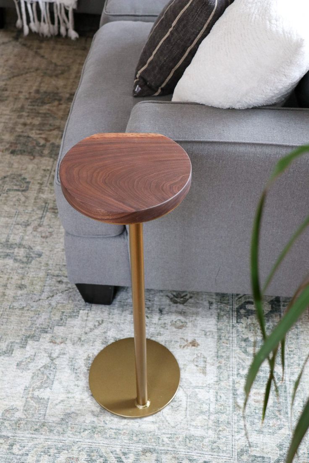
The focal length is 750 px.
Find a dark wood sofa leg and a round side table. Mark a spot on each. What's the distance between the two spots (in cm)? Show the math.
Dark wood sofa leg: at (97, 293), depth ≈ 203.8 cm
Round side table: at (131, 203), depth ≈ 144.5 cm
Offset across the image ≈ 25.1 cm
Depth offset = 203.8 - 144.5 = 59.3 cm
Total distance = √(offset across the image² + depth offset²) = √(25.1² + 59.3²) = 64.4 cm
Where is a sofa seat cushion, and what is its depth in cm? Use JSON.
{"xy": [103, 106], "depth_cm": 206.4}
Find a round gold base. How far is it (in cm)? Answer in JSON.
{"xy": [124, 378], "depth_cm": 189.0}
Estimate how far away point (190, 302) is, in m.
2.082
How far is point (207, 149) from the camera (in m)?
1.683
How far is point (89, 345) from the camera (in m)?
1.967
